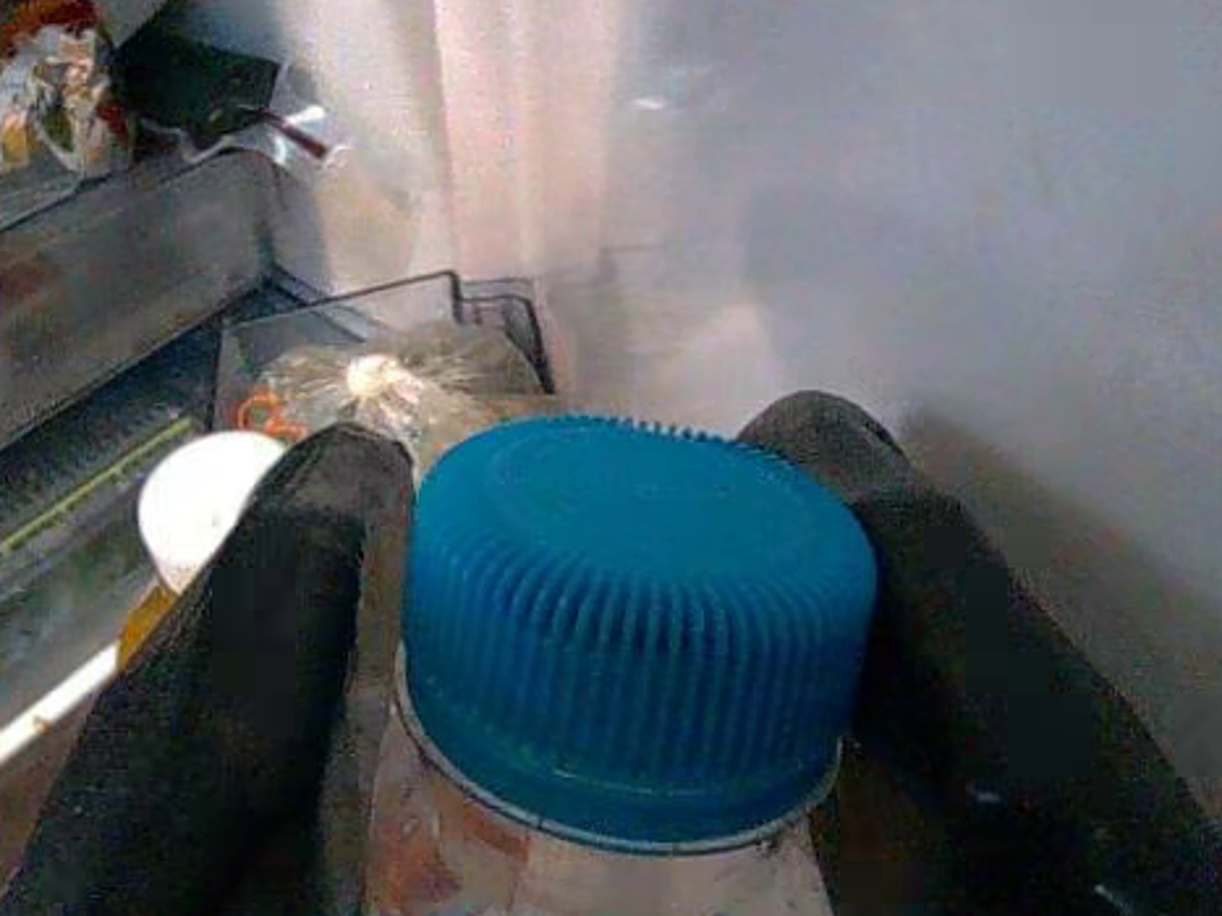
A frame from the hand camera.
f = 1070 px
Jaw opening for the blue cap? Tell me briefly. The blue cap measures 3.1cm across.
